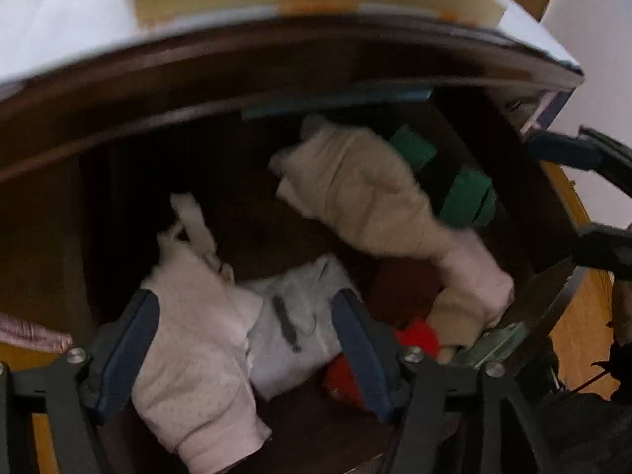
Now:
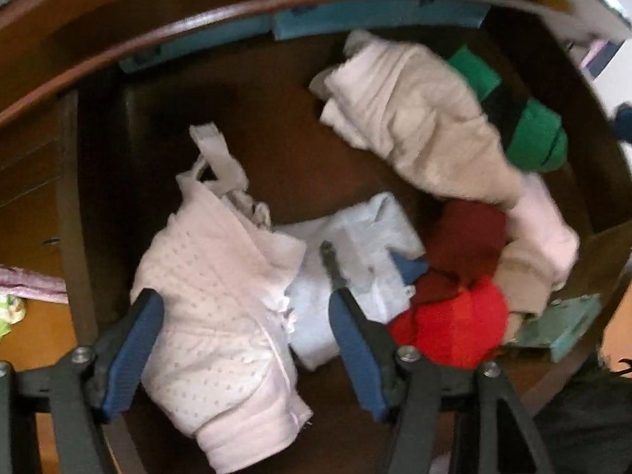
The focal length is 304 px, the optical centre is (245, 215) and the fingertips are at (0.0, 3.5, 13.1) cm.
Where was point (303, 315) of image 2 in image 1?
[259, 355]
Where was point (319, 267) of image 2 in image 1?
[272, 316]
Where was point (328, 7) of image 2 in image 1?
[291, 101]
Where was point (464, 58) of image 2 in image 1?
[403, 136]
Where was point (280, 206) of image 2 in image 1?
[240, 267]
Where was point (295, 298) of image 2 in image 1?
[253, 341]
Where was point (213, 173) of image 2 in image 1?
[188, 236]
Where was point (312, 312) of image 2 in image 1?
[266, 353]
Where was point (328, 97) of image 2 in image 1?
[283, 174]
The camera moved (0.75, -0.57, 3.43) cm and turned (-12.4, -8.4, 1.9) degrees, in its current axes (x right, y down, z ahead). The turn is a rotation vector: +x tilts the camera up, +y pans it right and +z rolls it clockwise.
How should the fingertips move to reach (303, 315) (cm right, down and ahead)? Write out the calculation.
In image 1: (259, 355)
Lens distortion: too large to triangulate
Estimated depth ≈ 14.0 cm
Right of the camera ≈ 2.8 cm
Down from the camera ≈ 4.8 cm
From the fingertips = (right, down, depth) - fingertips = (2.8, 4.8, 14.0) - (0.0, 3.5, 13.1) = (2.8, 1.3, 0.9) cm
Between the fingers? maybe
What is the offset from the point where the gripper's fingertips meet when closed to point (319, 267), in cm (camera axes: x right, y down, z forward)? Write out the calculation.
In image 1: (272, 316)
Lens distortion: too large to triangulate
Estimated depth ≈ 14.5 cm
Right of the camera = (x - centre x) × depth / focal length = (319 - 245) × 14.5 / 304 = 3.5 cm
Down from the camera = (y - centre y) × depth / focal length = (267 - 215) × 14.5 / 304 = 2.5 cm
From the fingertips = (right, down, depth) - fingertips = (3.5, 2.5, 14.5) - (0.0, 3.5, 13.1) = (3.5, -1.0, 1.4) cm
Between the fingers? no
